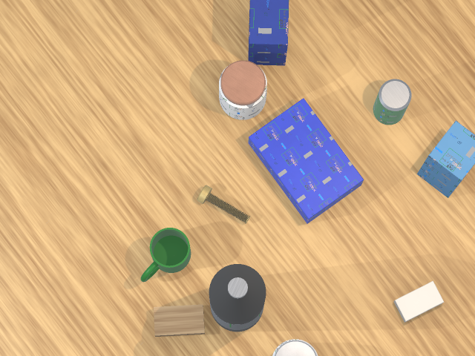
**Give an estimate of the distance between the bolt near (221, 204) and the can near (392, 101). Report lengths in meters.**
Best guess: 0.33 m.

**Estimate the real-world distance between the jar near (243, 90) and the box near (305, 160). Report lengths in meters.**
Estimated: 0.16 m.

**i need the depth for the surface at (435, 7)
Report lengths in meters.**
The camera is 3.30 m from the surface at (435, 7).

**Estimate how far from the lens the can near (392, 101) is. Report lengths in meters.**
3.13 m, roughly.

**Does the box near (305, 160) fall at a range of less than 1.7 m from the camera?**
No.

